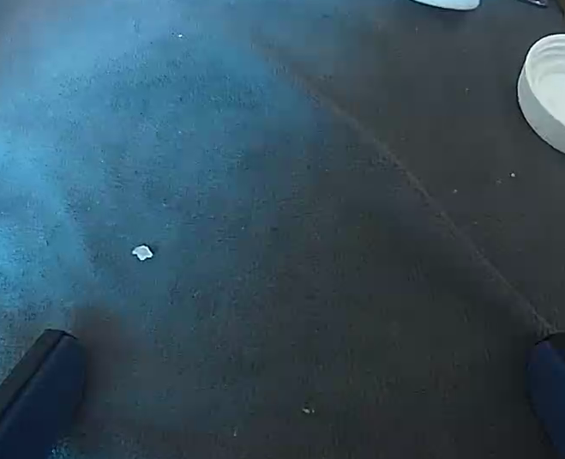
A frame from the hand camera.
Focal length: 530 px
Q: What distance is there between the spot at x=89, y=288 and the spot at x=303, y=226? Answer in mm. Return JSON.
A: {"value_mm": 53}
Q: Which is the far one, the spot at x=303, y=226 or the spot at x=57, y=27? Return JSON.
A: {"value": "spot at x=57, y=27"}
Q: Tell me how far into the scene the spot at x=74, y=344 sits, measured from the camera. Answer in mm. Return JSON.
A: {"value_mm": 103}
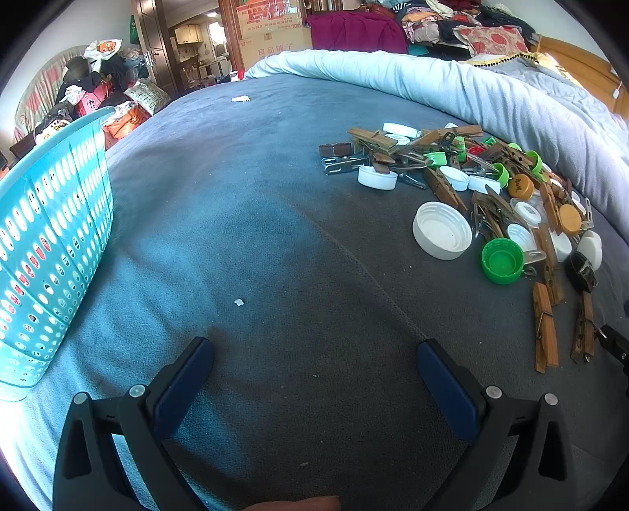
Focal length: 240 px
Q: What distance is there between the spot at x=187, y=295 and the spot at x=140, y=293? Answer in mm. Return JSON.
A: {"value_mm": 40}
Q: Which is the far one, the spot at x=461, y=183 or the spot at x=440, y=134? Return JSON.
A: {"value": "spot at x=440, y=134"}
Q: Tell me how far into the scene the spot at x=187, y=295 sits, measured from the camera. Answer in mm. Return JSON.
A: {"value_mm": 121}
